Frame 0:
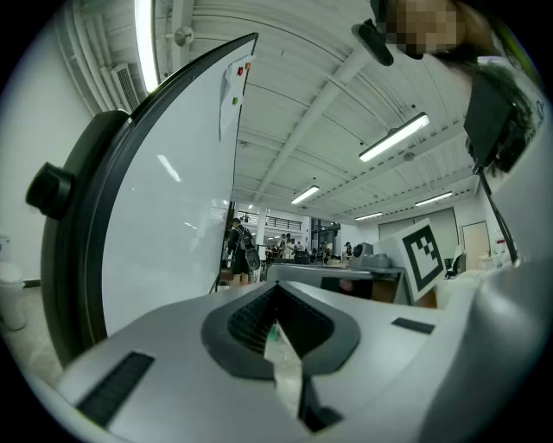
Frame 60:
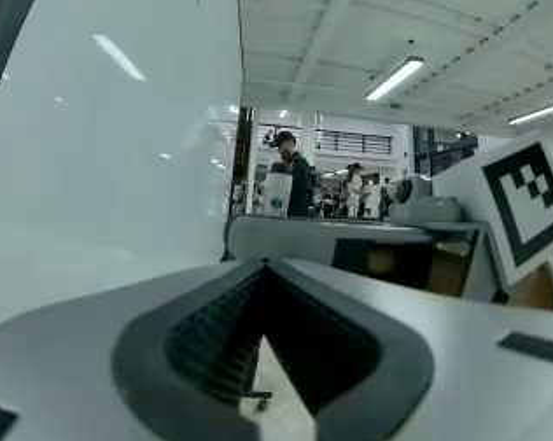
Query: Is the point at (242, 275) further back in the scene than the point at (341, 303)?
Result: yes
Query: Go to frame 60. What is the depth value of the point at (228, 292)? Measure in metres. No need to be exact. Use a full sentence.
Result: The z-distance from the camera to the point at (228, 292) is 0.1 metres.
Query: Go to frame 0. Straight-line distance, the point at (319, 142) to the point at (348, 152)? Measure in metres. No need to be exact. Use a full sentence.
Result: The point at (319, 142) and the point at (348, 152) are 0.5 metres apart.
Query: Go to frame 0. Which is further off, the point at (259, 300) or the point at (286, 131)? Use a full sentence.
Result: Seen from the camera, of the point at (259, 300) and the point at (286, 131) the further one is the point at (286, 131).
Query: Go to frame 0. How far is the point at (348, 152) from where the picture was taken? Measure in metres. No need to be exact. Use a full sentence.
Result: From where the picture was taken, the point at (348, 152) is about 1.9 metres away.
